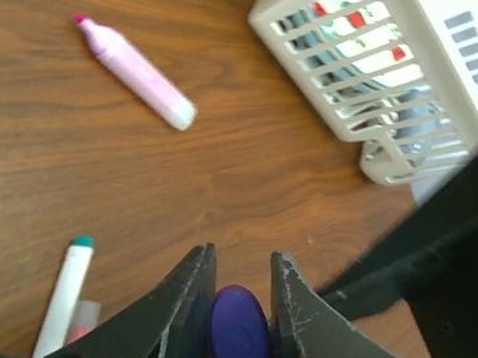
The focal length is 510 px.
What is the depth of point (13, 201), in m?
0.267
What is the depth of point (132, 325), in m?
0.089
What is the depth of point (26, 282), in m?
0.263
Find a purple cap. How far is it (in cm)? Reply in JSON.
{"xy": [240, 341], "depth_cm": 12.5}
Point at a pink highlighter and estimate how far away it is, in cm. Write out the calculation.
Location: (110, 47)
Endpoints: (78, 16), (190, 125)
Apparent size = √((190 − 78)² + (125 − 16)²) = 156 px
True size ≈ 10.2 cm
Distance from the camera = focal length × true size / apparent size = 510 × 10.2 / 156 = 33.3 cm
